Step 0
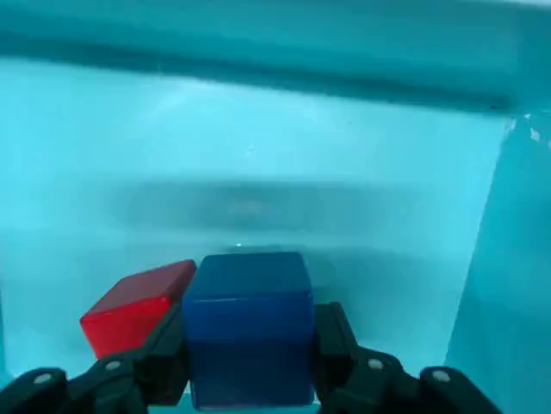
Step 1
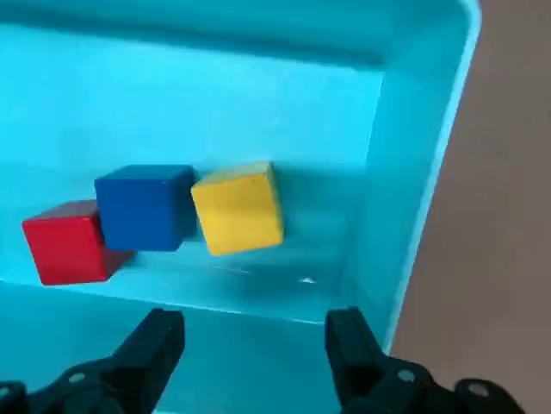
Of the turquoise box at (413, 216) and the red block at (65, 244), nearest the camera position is the turquoise box.
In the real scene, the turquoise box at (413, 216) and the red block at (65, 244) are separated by 218 millimetres, point to point.
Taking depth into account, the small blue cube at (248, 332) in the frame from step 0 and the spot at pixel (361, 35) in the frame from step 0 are 119 millimetres apart.
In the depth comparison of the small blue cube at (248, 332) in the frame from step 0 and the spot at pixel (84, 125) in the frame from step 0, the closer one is the small blue cube at (248, 332) in the frame from step 0.
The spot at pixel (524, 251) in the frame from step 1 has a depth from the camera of 267 millimetres.
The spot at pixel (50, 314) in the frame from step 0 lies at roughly 215 millimetres from the camera.
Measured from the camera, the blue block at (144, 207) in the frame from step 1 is 211 millimetres away.
